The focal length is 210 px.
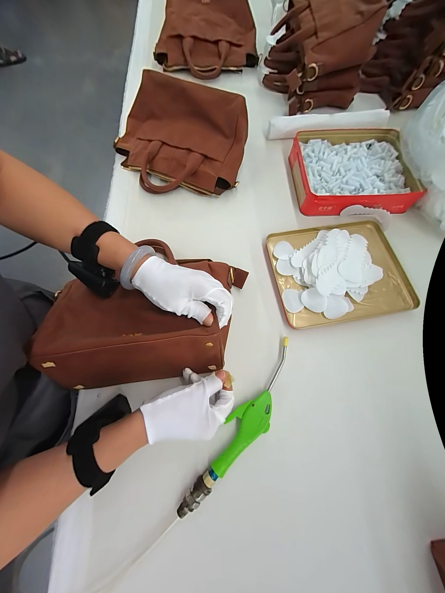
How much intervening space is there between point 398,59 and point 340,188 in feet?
1.57

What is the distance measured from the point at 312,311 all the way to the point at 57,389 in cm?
42.1

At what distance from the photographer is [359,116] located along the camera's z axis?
536 millimetres

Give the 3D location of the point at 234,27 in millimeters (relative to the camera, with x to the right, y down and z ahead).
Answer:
(36, -789, 625)

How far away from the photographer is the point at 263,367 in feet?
1.18

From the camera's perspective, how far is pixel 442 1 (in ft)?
1.59

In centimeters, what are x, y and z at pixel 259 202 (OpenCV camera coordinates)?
(8.2, -21.1, 47.7)

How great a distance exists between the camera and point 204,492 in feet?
0.93

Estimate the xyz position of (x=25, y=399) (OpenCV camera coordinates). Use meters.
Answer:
(-0.246, 0.130, 0.267)

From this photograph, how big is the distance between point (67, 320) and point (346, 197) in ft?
1.75

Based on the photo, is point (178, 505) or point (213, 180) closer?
point (178, 505)

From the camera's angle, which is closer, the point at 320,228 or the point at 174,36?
the point at 320,228

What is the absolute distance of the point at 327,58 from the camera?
1.618 ft

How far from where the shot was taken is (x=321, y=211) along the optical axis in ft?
1.50

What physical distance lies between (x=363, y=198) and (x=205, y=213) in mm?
322

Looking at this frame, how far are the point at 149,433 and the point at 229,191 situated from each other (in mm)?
479

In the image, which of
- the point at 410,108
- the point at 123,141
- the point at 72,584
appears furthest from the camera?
the point at 410,108

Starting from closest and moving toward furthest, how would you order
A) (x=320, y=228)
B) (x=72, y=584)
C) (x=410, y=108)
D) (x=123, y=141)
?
(x=72, y=584) < (x=320, y=228) < (x=123, y=141) < (x=410, y=108)

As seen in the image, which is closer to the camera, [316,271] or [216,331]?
[216,331]

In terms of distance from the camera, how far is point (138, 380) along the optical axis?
0.33 m

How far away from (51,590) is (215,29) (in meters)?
1.21

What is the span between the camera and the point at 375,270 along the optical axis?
1.300ft

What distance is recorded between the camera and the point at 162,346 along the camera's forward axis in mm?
273
